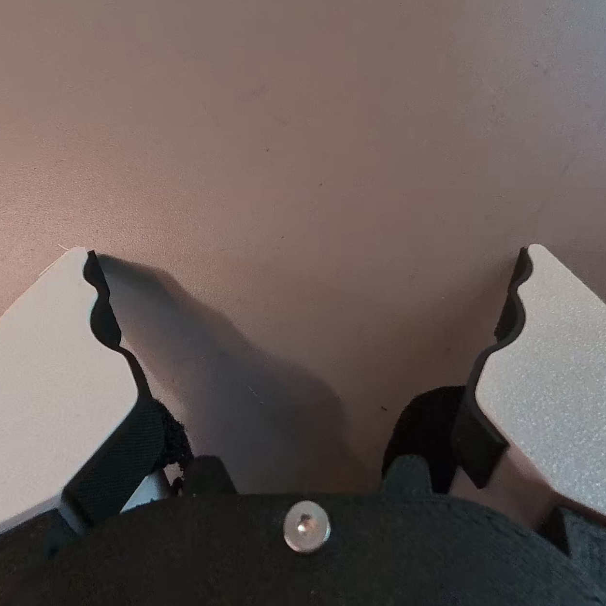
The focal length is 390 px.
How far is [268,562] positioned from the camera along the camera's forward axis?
0.05 m

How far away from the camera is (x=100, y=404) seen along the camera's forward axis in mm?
73

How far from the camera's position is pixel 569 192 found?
0.431ft

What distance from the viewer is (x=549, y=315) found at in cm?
8.8

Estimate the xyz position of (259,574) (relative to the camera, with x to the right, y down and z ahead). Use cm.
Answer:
(-0.5, 3.1, 5.0)

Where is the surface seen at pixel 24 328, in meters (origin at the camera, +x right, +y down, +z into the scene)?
(-0.061, 0.004, 0.087)

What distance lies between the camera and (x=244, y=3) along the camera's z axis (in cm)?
13.8

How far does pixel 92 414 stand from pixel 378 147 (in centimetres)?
11.7

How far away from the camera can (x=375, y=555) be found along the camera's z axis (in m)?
0.05

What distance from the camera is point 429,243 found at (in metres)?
0.13

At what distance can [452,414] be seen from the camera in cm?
12.9

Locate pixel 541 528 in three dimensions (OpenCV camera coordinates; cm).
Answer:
(3.6, 3.3, 6.3)

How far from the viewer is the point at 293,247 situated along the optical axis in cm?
13.3
